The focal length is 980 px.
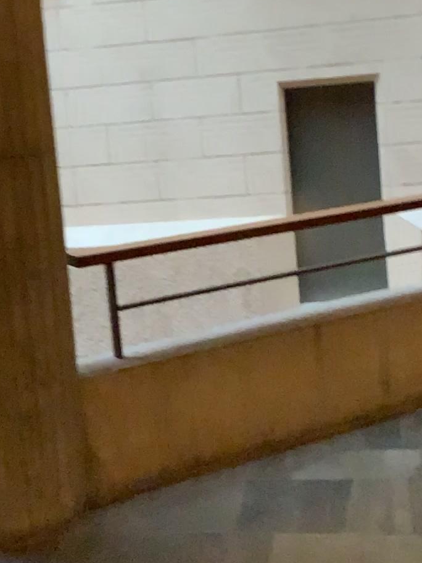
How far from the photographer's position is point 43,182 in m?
3.48

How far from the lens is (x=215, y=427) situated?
414cm

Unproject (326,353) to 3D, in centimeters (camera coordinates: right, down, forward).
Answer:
(51, 31, 441)

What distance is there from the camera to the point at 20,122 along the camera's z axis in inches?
134

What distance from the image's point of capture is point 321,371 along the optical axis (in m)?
4.40

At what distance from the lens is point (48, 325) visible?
140 inches

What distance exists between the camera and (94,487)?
12.6ft

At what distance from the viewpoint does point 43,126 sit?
3.48m

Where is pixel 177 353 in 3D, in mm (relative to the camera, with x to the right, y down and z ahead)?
(-134, 288, 3994)

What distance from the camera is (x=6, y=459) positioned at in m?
3.53

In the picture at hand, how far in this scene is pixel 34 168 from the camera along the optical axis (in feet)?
11.3

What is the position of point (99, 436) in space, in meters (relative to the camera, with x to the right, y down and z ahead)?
(-0.43, 0.60, 3.85)
